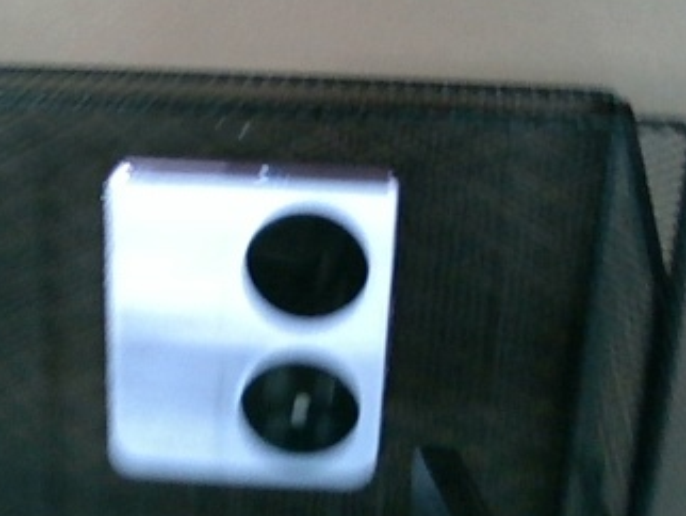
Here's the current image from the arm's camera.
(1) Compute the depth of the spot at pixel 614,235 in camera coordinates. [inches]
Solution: 11.8
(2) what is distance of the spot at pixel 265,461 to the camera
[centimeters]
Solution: 23.0
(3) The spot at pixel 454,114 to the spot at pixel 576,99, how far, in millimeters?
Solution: 41
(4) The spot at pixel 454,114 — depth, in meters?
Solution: 0.284
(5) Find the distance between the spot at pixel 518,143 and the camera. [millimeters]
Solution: 289
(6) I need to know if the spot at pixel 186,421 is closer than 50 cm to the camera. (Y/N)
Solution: Y
